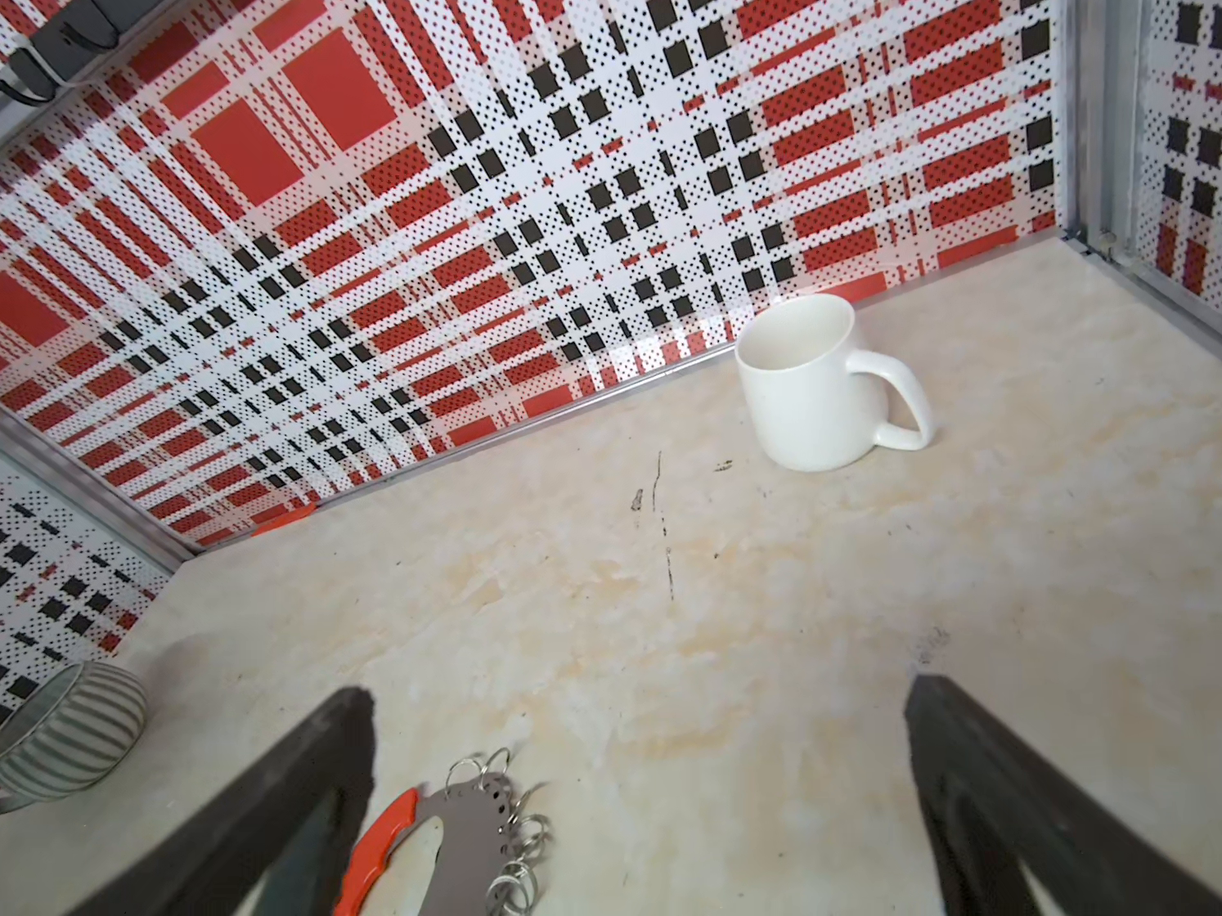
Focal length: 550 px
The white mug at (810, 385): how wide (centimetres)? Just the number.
9.7
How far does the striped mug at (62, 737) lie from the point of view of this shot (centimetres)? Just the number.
47.2
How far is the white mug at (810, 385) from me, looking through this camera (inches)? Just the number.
13.4
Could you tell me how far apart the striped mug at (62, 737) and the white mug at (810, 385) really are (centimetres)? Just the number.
67.6
